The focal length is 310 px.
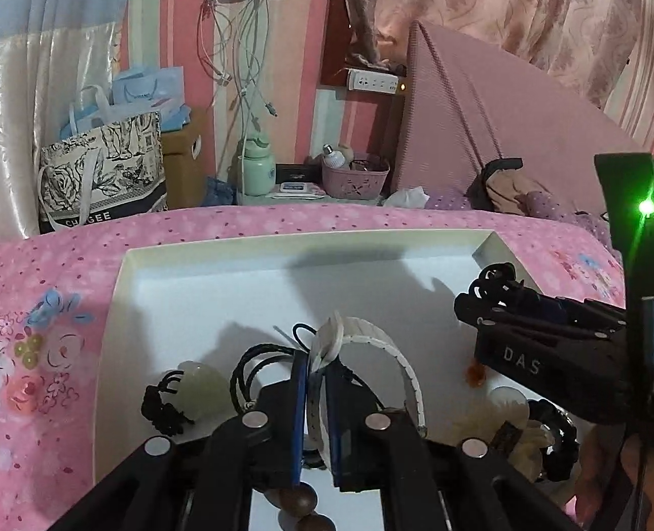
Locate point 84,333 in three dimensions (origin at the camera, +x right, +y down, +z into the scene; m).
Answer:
(-0.172, 0.046, 0.169)

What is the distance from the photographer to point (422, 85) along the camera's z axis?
72.4cm

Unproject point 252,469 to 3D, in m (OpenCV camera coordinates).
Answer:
(-0.017, 0.048, 0.060)

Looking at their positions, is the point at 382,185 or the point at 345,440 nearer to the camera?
the point at 345,440

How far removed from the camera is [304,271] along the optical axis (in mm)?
246

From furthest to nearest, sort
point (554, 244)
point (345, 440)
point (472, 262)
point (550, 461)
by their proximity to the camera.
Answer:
point (554, 244), point (472, 262), point (550, 461), point (345, 440)

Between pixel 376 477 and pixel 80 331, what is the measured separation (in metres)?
0.22

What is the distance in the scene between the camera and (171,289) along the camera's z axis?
21.4 cm

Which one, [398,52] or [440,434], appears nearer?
[440,434]

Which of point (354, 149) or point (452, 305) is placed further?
point (354, 149)

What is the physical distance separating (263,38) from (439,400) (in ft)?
2.85

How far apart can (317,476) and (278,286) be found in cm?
13.7

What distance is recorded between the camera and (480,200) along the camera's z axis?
0.92 m

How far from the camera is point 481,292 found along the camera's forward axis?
199 millimetres

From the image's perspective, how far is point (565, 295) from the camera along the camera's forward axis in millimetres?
270

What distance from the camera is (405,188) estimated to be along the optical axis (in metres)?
0.90

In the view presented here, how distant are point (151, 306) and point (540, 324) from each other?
23.9 cm

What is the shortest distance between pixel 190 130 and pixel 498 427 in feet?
2.36

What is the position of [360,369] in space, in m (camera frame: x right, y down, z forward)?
(0.022, 0.066, 0.192)

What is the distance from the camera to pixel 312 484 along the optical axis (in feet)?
0.44

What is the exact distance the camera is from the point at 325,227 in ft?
0.94

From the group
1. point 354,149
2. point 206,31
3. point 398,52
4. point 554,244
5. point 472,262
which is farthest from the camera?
point 354,149

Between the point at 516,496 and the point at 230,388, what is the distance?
6.14 inches
